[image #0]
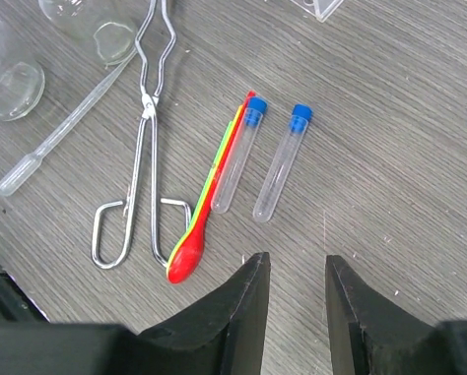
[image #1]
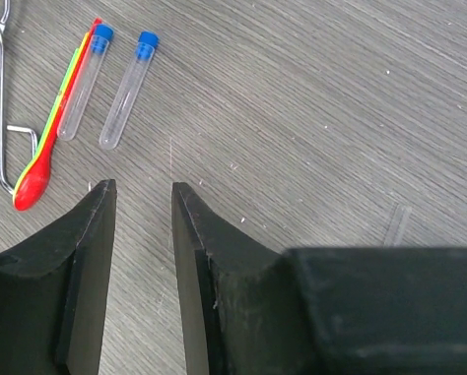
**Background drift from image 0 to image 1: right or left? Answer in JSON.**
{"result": "left"}

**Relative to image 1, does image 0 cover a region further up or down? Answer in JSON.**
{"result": "up"}

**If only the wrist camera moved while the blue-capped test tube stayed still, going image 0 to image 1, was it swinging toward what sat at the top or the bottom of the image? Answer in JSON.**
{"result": "the bottom"}

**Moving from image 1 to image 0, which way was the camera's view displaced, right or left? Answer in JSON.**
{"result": "left"}

